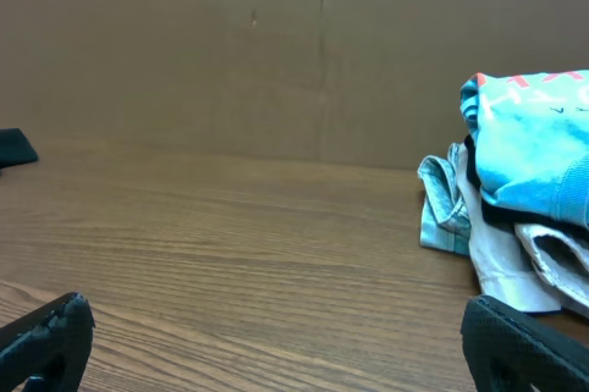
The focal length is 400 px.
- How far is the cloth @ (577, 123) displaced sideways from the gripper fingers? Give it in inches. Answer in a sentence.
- Seen from the wrist camera, the cloth @ (577, 123) is offset from the fingertips by 9.1 inches to the right.
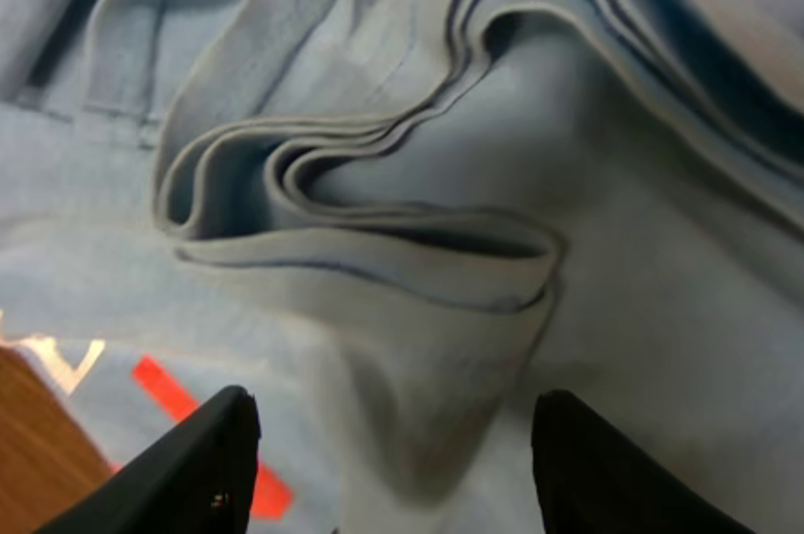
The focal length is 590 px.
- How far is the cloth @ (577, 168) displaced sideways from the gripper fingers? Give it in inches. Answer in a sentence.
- Seen from the wrist camera, the cloth is offset from the fingertips by 1.4 inches to the right.
